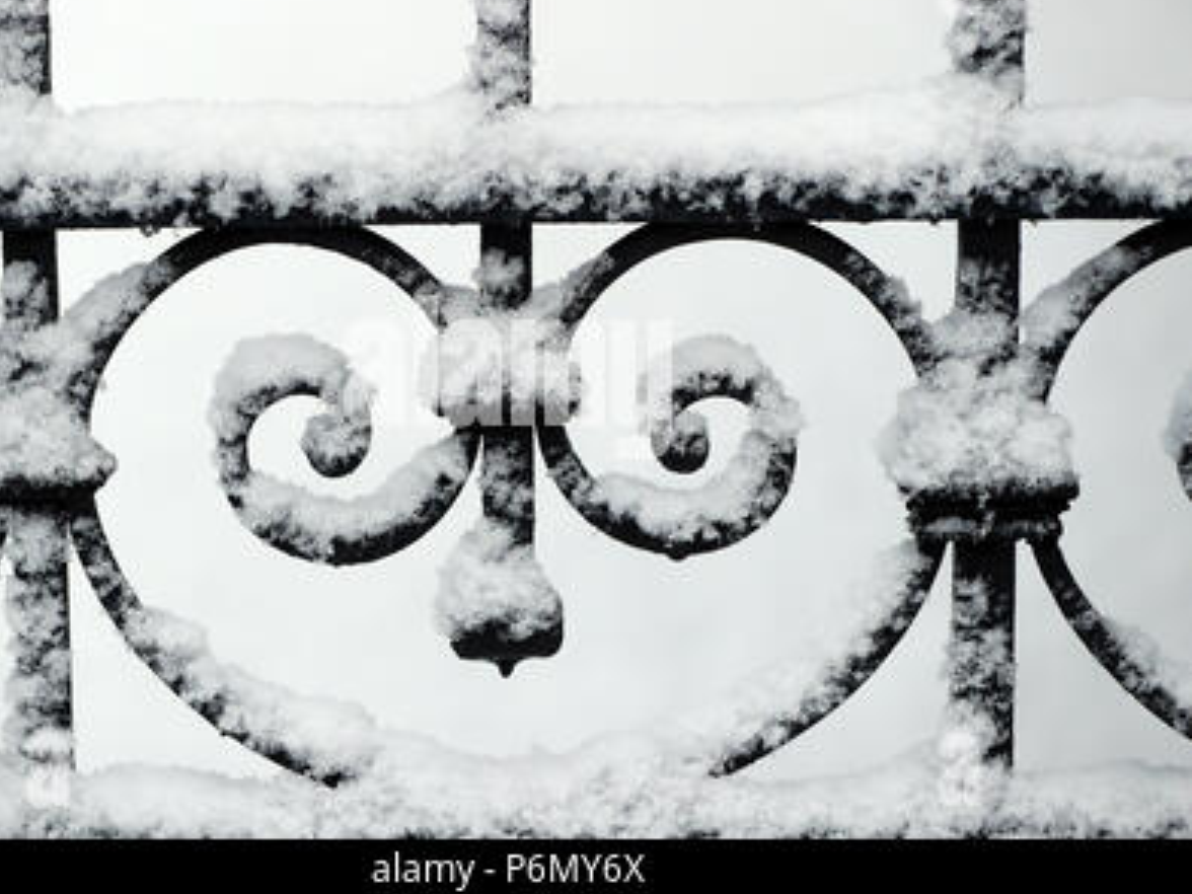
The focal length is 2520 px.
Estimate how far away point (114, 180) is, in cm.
73.3
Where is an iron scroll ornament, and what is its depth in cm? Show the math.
Position in the image: (551, 451)
Edge pixels: (77, 506), (928, 360)
Span in the image = √((928 − 77)² + (506 − 360)²) = 863 px
True span ≈ 25.8 cm
Depth = focal length × true span / span in the image = 2520 × 25.8 / 863 = 75.3 cm
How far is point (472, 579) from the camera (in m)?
0.749
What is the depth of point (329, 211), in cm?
73.2
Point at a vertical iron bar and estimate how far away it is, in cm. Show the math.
Position in the image: (986, 551)
Edge pixels: (986, 758), (992, 223)
Span in the image = √((992 − 986)² + (758 − 223)²) = 535 px
True span ≈ 16.1 cm
Depth = focal length × true span / span in the image = 2520 × 16.1 / 535 = 75.8 cm
